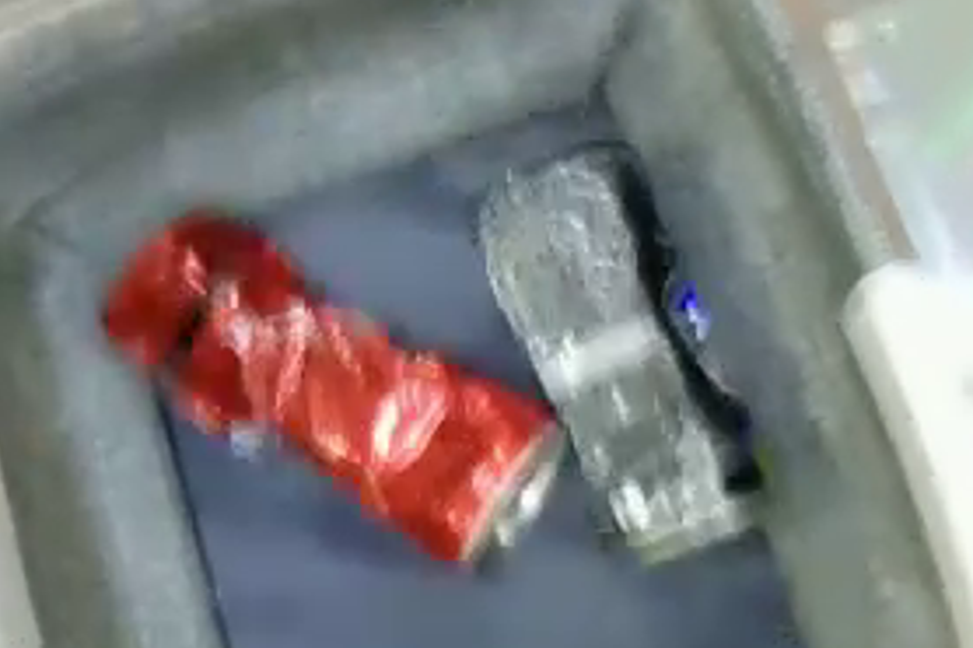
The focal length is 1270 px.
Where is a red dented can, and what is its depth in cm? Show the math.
Position in the image: (442, 450)
Endpoints: (128, 267), (535, 515)
Size in the image = sqrt((535 - 128)^2 + (515 - 267)^2) = 477 px
Real size: about 13.1 cm
Distance from the camera = focal length * real size / size in the image = 1270 * 13.1 / 477 = 34.9 cm
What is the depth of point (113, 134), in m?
0.344
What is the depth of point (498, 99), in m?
0.359
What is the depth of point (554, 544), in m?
0.357
